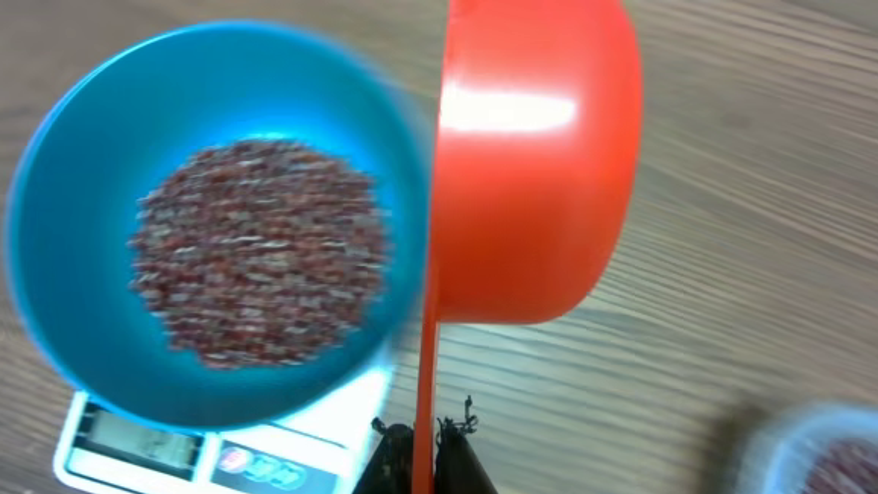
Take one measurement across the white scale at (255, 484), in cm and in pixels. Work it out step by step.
Real span ≈ 15.5 cm
Edges: (70, 486), (368, 444)
Span in the image = sqrt((368 - 70)^2 + (486 - 444)^2) = 301 px
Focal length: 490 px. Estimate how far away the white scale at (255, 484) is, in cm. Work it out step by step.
Distance = focal length * real span / span in the image = 490 * 15.5 / 301 = 25.2 cm
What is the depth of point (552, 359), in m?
0.292
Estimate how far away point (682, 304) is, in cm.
30.2
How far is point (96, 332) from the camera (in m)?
0.203
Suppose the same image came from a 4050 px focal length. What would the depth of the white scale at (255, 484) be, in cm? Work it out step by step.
Distance = focal length * real span / span in the image = 4050 * 15.5 / 301 = 208.6 cm
